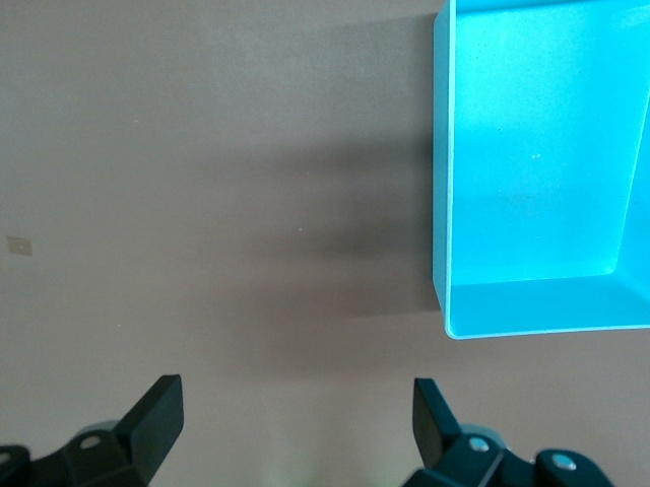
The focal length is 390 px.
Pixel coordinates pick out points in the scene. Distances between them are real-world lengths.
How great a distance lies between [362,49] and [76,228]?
393 mm

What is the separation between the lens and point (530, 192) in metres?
0.446

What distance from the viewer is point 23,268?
49.5cm

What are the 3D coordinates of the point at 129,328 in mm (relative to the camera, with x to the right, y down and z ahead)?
(-264, 111, 521)

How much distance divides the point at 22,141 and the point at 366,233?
405mm

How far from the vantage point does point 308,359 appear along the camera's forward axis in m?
0.531

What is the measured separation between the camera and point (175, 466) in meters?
0.607

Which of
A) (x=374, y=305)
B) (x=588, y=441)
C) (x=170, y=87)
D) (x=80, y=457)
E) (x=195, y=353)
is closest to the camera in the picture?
(x=80, y=457)

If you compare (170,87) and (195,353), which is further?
(195,353)

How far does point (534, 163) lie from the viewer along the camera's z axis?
435 mm

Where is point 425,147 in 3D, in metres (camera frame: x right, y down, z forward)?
(0.107, -0.107, 0.431)

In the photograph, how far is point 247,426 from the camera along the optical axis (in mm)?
574

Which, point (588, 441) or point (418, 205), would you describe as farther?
point (588, 441)

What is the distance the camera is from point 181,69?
16.13 inches

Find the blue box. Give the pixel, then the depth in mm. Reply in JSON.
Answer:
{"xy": [537, 163], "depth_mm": 435}

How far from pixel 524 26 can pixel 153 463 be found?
46.5 cm

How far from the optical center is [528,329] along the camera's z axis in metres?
0.387

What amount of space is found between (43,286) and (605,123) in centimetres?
69.7
